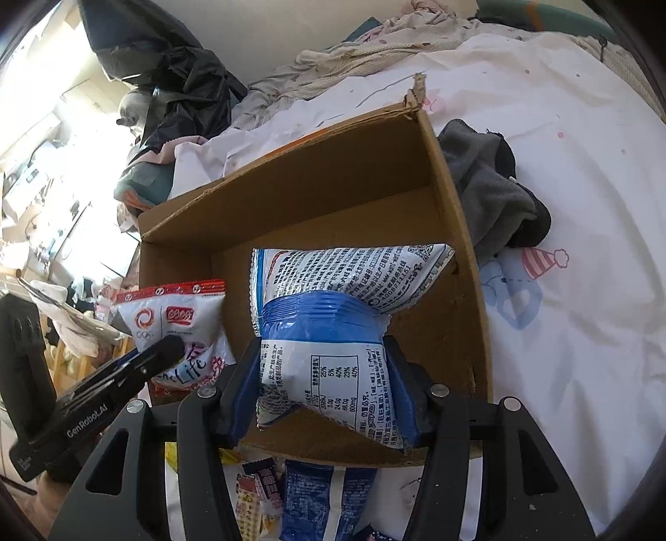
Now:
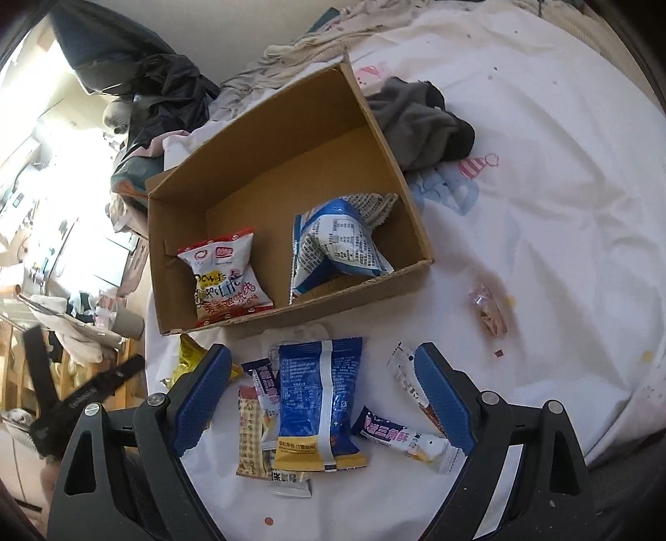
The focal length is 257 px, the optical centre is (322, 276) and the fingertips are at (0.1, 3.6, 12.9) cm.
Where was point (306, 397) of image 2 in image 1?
[312, 513]
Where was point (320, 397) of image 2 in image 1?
[327, 516]
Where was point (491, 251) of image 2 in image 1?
[540, 387]
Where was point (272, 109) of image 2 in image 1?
[316, 152]
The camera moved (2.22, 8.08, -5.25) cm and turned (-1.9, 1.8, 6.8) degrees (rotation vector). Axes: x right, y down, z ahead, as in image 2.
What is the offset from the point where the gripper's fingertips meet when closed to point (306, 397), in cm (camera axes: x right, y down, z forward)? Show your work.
Same point in image 1: (312, 513)
Lens distortion: too large to triangulate
Depth by eye ≈ 19.5 cm
Right of the camera ≈ -1.3 cm
Down from the camera ≈ 10.0 cm
From the fingertips = (right, down, depth) − fingertips = (-1.3, 10.0, 19.5) − (0.1, 3.6, 12.9) = (-1.4, 6.4, 6.6) cm
Would the fingertips close on that exact spot? no
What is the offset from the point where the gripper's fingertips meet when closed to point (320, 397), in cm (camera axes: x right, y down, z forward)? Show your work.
Same point in image 1: (327, 516)
Lens distortion: too large to triangulate
Depth by eye ≈ 19.1 cm
Right of the camera ≈ -0.2 cm
Down from the camera ≈ 9.7 cm
From the fingertips = (right, down, depth) − fingertips = (-0.2, 9.7, 19.1) − (0.1, 3.6, 12.9) = (-0.3, 6.1, 6.2) cm
Would the fingertips close on that exact spot? no
